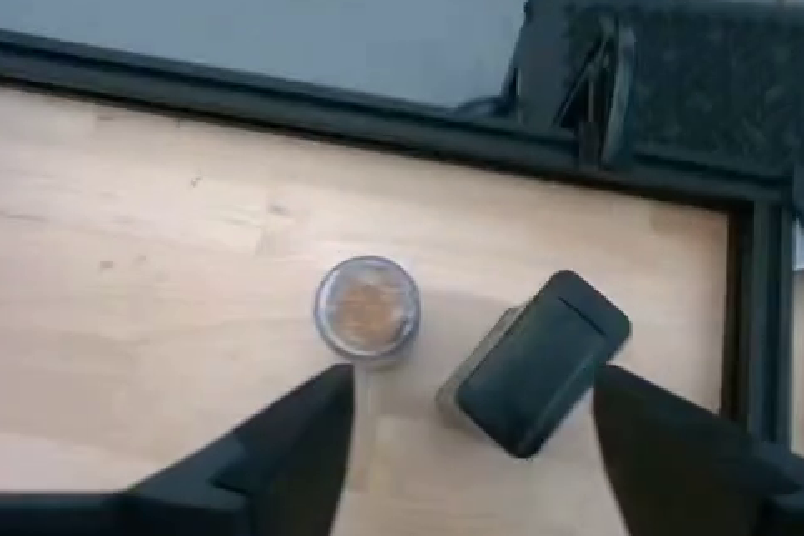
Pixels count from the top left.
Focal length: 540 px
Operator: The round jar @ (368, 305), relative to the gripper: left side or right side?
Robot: Left.
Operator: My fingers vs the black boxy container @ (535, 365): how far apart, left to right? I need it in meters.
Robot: Right 0.024 meters.
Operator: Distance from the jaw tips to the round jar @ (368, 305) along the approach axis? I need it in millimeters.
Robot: Approx. 82 millimeters.
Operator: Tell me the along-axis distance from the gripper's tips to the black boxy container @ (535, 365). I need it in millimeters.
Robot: Approx. 52 millimeters.
